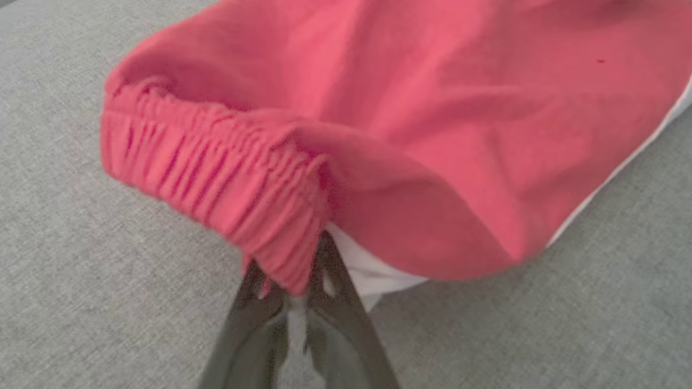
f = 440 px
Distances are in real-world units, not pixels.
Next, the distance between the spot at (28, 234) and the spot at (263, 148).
11 cm
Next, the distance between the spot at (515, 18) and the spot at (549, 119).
6 cm
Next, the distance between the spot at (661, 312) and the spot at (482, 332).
6 cm
